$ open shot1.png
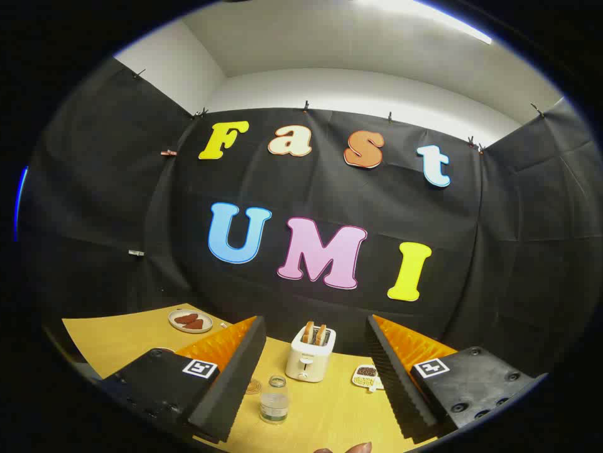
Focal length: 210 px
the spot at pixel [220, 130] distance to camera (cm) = 111.2
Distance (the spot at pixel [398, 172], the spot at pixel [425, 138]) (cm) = 34.2
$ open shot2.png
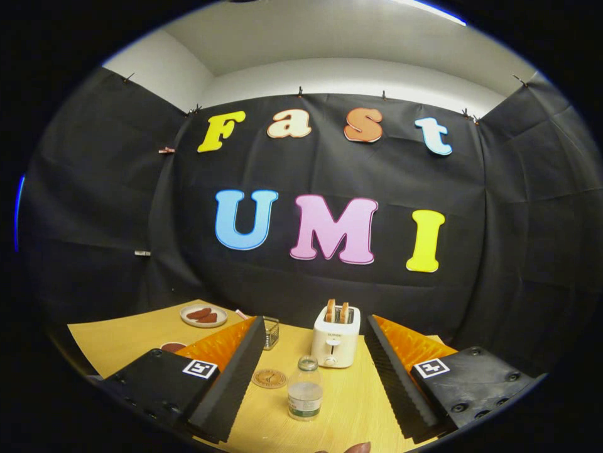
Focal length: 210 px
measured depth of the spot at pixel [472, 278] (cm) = 67.6
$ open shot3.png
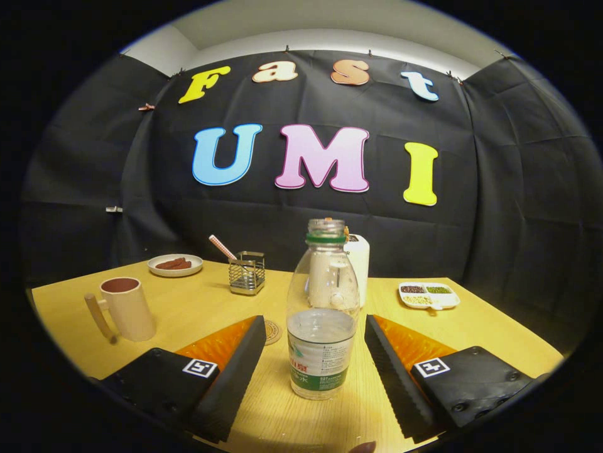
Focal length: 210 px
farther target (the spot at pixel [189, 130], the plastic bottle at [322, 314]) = spot at pixel [189, 130]
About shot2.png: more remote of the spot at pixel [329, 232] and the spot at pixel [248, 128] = spot at pixel [248, 128]
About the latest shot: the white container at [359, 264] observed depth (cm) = 38.2
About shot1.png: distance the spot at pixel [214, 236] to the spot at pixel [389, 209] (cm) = 84.4
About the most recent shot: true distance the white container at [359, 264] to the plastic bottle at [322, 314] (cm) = 27.0
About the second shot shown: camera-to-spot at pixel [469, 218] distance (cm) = 71.6
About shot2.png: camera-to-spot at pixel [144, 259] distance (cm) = 96.0
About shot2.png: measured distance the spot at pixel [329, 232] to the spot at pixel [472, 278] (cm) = 72.8
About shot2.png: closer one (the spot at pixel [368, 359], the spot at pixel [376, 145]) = spot at pixel [368, 359]
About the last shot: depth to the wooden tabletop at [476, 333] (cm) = 22.3
